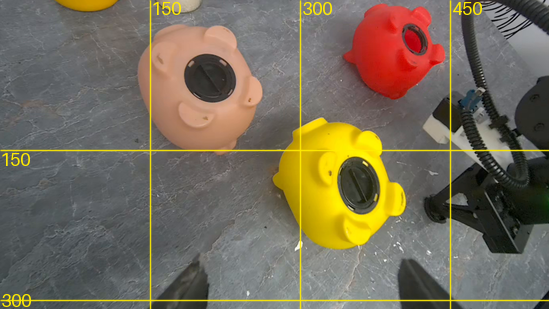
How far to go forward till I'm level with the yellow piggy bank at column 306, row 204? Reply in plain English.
Something like 11.4 cm.

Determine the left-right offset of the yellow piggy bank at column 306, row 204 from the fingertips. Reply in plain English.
It's 0.4 cm to the right.

